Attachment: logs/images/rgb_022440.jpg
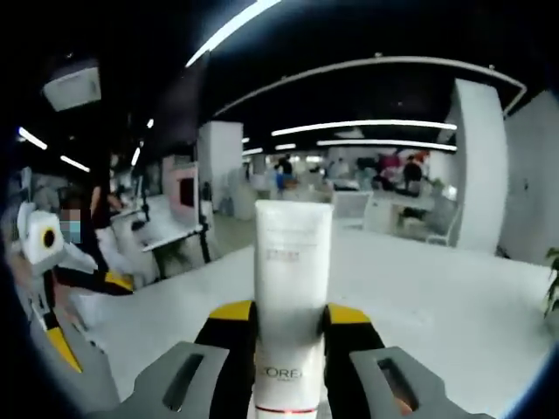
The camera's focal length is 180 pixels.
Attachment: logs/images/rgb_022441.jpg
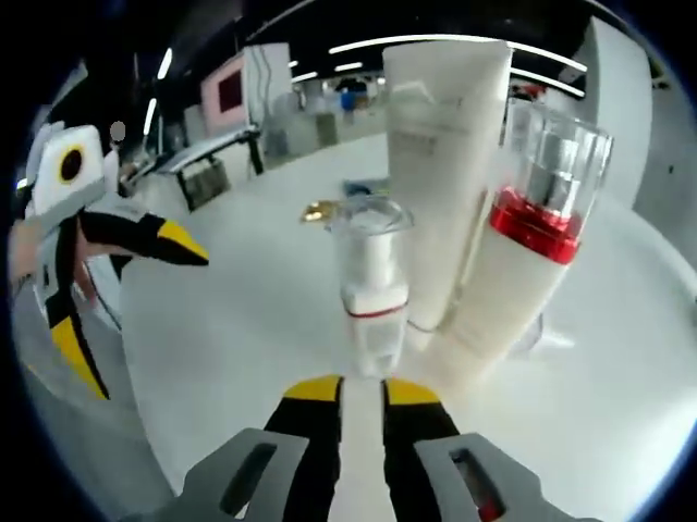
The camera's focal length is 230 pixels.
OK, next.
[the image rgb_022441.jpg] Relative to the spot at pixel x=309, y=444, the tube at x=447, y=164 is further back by 0.02 metres.
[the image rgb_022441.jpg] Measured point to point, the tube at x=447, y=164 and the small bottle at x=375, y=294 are 0.06 metres apart.
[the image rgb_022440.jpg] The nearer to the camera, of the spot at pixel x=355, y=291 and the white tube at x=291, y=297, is the white tube at x=291, y=297.
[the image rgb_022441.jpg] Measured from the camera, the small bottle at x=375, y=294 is 0.09 metres away.
